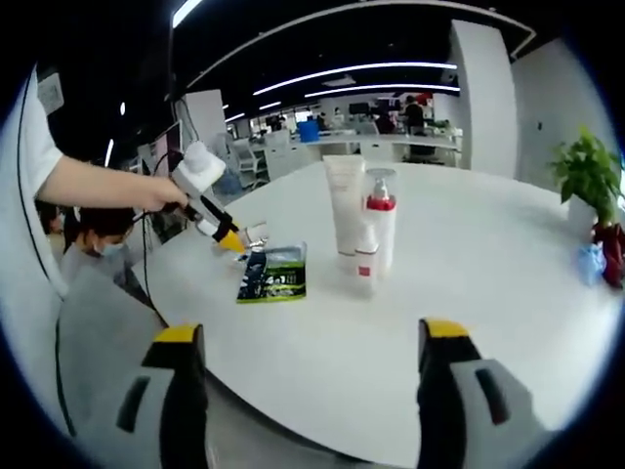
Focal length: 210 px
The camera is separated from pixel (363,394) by 16 centimeters.
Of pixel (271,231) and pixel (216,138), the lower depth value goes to pixel (271,231).
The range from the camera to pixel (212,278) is 36 centimeters.
